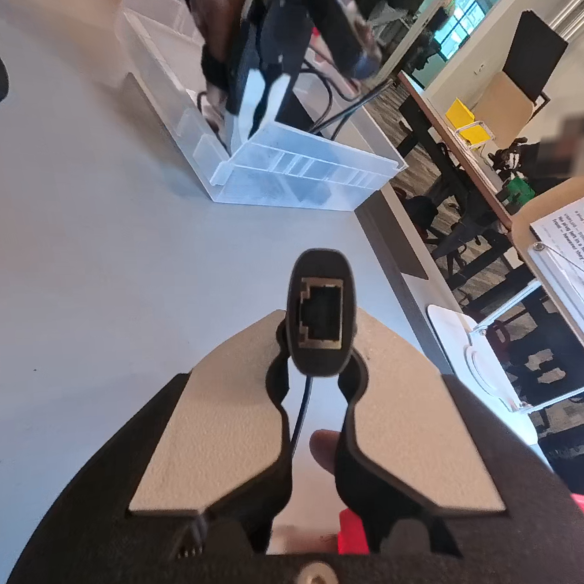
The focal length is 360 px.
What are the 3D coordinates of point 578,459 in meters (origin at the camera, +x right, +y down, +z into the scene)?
(1.521, 0.898, 1.660)

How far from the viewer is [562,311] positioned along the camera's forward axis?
1.323ft

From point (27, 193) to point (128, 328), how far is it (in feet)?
0.373

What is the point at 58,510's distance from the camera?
6.1 cm

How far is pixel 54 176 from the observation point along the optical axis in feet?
0.928

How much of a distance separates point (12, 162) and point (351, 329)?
11.55 inches

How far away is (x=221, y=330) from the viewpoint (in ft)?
0.920

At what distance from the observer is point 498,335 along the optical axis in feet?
6.345

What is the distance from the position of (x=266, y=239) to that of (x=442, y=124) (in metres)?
1.977

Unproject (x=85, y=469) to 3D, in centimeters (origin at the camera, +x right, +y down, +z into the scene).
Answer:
(-4.0, 3.6, 6.9)

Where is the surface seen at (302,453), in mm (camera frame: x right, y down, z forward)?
(9, 123, 250)

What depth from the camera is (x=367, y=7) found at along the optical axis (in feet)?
10.580

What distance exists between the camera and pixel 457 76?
4.735 metres

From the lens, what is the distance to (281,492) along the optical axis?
0.226ft

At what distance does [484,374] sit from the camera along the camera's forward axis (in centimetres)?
49.1

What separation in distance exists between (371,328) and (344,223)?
43.4 cm
